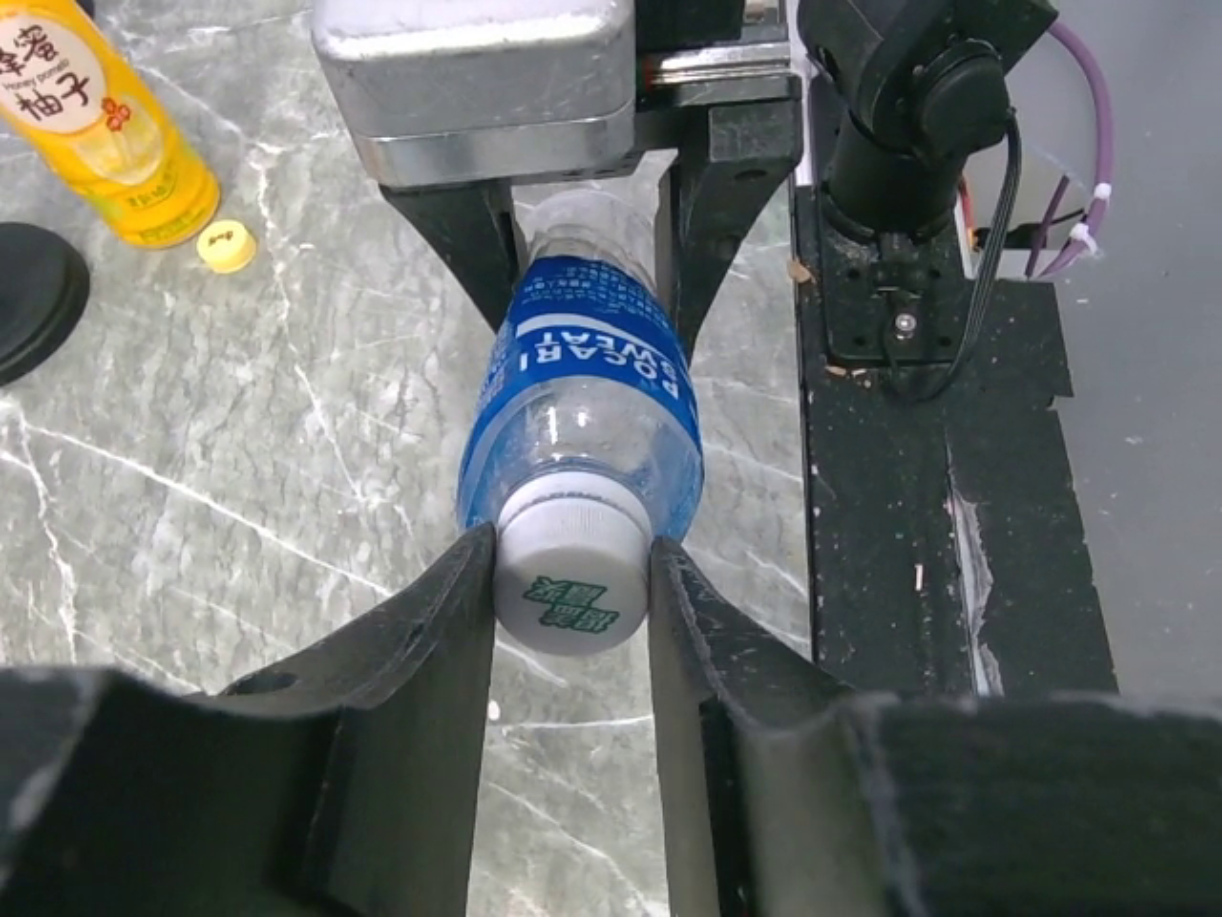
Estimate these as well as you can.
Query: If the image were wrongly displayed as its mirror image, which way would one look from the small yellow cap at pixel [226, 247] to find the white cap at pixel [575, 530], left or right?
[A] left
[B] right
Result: A
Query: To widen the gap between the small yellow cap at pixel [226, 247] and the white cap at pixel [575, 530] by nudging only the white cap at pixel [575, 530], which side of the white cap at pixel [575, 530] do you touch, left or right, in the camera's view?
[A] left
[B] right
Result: A
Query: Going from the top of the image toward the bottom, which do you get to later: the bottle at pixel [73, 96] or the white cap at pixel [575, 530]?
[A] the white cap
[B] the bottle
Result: A
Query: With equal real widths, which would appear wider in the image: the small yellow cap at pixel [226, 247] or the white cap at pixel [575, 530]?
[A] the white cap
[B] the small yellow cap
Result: A
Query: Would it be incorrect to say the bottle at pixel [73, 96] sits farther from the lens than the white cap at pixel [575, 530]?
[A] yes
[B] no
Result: B
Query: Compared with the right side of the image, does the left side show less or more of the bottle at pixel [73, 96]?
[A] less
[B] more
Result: B
